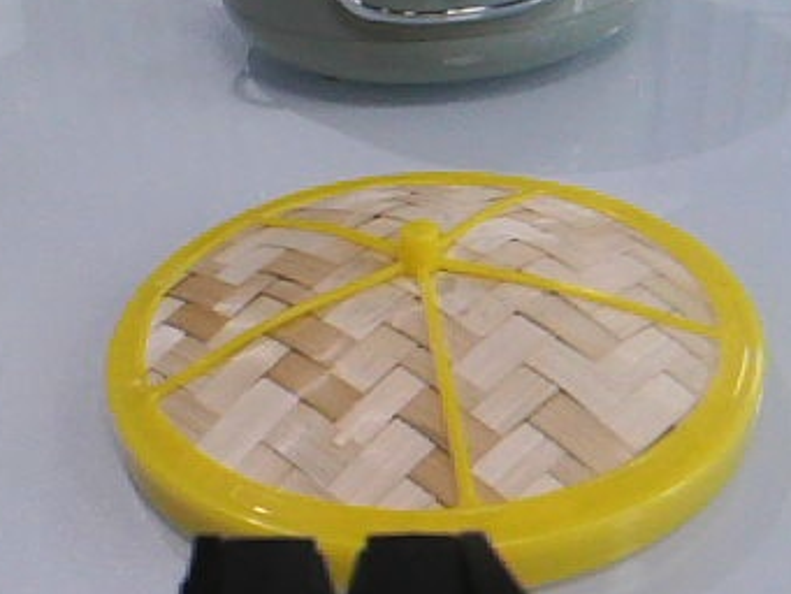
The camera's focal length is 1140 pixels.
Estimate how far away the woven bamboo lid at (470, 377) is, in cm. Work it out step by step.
Real span ≈ 20.8 cm
Edges: (107, 369), (759, 385)
Span in the image = √((759 - 107)² + (385 - 369)²) = 652 px
Depth = focal length · real span / span in the image = 1140 · 20.8 / 652 = 36.4 cm
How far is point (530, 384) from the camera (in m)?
0.339
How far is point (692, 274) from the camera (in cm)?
39.6
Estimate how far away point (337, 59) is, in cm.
57.8
